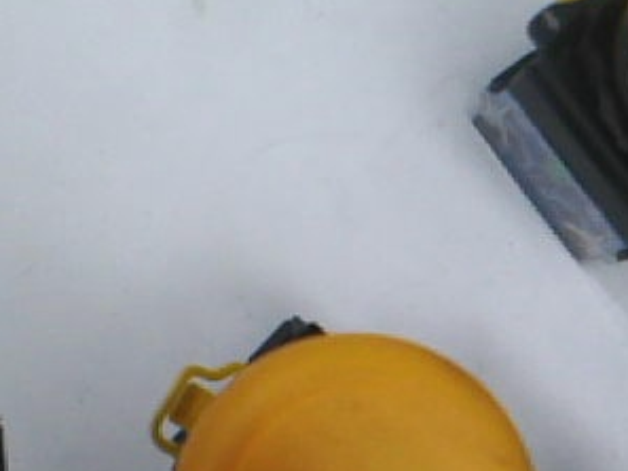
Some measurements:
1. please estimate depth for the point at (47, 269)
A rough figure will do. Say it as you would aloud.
One hundred seventy-nine millimetres
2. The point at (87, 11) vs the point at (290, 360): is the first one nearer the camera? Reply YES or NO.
NO
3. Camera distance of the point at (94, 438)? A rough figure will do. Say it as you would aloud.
One hundred seventy-six millimetres
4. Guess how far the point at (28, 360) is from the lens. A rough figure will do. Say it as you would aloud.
One hundred seventy-seven millimetres
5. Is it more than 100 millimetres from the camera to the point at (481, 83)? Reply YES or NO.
YES
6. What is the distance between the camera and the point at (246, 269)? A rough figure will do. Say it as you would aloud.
One hundred eighty-two millimetres
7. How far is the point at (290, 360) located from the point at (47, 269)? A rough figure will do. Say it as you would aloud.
Eighty-three millimetres
